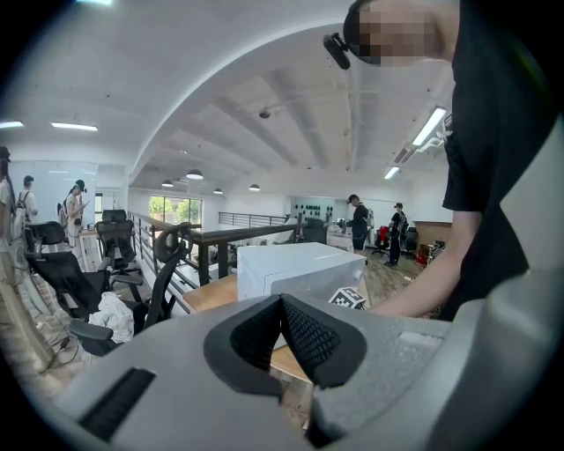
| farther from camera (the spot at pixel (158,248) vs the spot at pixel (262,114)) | the spot at pixel (262,114) |
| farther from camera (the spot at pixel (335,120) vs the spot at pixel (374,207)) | the spot at pixel (374,207) |
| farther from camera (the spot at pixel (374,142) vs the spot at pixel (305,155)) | the spot at pixel (305,155) |
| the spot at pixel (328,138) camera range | 11.6 ft |
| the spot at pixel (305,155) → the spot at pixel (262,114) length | 11.3 ft |
